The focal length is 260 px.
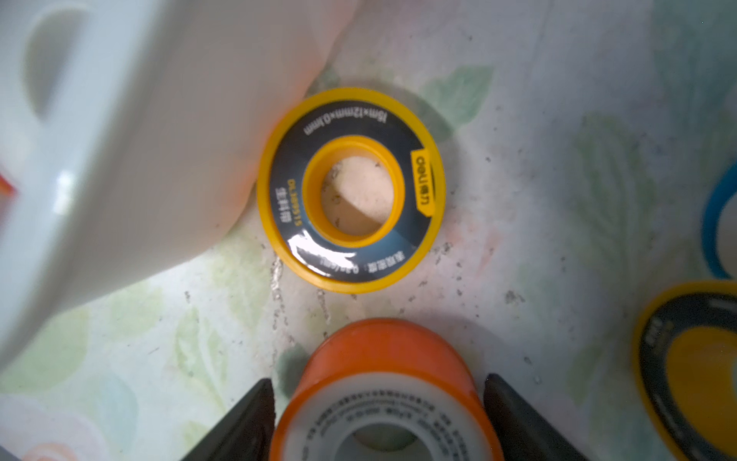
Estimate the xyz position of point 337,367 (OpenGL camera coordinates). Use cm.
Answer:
(-1.0, -3.5, -7.6)

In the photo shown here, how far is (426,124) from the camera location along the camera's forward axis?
8.8 cm

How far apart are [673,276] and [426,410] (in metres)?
0.097

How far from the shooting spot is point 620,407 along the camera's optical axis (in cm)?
9.7

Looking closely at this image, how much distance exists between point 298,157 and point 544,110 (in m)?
0.081

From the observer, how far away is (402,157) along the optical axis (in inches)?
2.81

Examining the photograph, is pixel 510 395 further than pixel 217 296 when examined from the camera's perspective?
No

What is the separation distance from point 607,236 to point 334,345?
0.101 m

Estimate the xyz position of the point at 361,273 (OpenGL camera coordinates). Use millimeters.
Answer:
(-3, -10, -77)

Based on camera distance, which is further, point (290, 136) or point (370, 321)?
point (370, 321)

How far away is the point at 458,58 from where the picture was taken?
0.085 metres

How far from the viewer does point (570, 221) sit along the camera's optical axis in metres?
0.090

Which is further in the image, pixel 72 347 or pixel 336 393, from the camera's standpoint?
pixel 72 347

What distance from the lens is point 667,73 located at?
0.082m

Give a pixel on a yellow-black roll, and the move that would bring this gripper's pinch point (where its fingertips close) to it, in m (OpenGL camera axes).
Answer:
(287,200), offset (-0.025, 0.061, 0.020)

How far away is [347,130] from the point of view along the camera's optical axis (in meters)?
0.071

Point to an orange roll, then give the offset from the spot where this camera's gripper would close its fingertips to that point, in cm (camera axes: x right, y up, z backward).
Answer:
(383,359), offset (0.3, 1.8, 2.0)

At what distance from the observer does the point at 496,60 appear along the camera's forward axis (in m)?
0.084

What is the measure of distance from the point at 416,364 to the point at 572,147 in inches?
3.28

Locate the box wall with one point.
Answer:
[119, 160]
